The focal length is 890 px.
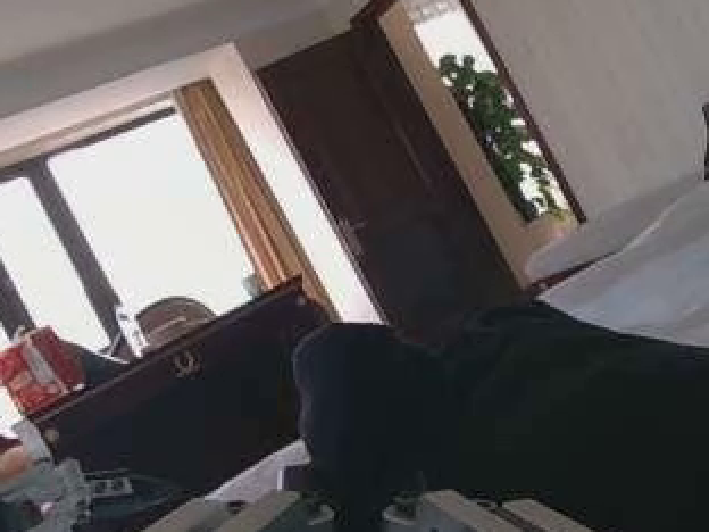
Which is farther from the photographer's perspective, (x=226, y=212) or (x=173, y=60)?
(x=226, y=212)

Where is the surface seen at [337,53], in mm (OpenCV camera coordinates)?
(-99, -1187, 4991)

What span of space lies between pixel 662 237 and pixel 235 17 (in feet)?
13.749

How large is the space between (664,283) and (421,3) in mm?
4310

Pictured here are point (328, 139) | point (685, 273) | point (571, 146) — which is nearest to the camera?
point (685, 273)

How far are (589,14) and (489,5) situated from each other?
0.566 meters

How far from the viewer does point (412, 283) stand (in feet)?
15.830

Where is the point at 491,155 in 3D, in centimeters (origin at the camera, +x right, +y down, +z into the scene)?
(74.9, -60.4, 494.2)

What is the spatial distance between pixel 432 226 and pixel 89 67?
1.995m

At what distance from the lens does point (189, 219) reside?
16.214 feet

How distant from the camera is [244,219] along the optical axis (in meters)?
4.936

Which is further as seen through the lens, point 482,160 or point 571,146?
point 482,160

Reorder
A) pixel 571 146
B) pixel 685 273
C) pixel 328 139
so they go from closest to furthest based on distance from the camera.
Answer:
pixel 685 273
pixel 571 146
pixel 328 139

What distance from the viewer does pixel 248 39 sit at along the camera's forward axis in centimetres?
480.1

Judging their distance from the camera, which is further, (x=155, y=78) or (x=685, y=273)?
(x=155, y=78)

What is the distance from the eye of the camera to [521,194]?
15.993 ft

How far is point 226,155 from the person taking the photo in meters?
4.934

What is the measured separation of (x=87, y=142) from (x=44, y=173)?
342mm

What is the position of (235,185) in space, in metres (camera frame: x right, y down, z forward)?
(-0.663, -0.447, 4.914)

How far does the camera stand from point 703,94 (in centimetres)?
380.8

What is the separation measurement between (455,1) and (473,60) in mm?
320

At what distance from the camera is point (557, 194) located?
473.3cm

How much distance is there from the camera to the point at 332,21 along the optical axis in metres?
5.076
